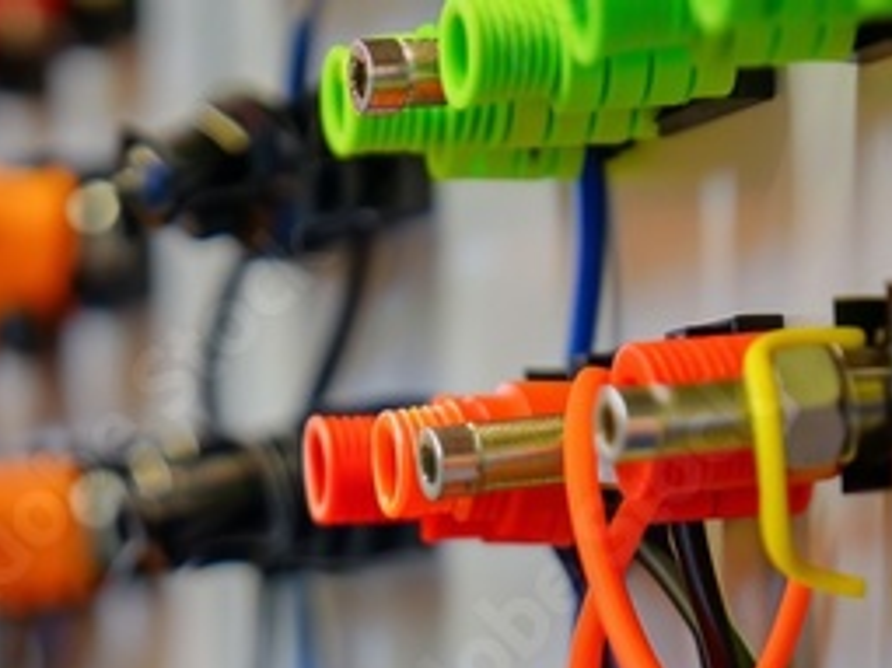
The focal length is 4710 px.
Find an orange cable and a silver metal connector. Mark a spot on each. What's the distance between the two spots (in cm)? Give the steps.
Orange cable: pixel (624, 610), depth: about 100.7 cm
Silver metal connector: pixel (725, 421), depth: about 98.7 cm
Offset across the image: about 4.3 cm
Depth offset = 100.7 - 98.7 = 2.0 cm
Total distance = sqrt(offset across the image^2 + depth offset^2) = sqrt(4.3^2 + 2.0^2) = 4.7 cm
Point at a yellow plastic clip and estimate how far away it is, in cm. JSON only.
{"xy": [778, 452], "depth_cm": 98.2}
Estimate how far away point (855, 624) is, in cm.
105.7
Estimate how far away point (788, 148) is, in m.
1.085
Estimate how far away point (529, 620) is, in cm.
122.9
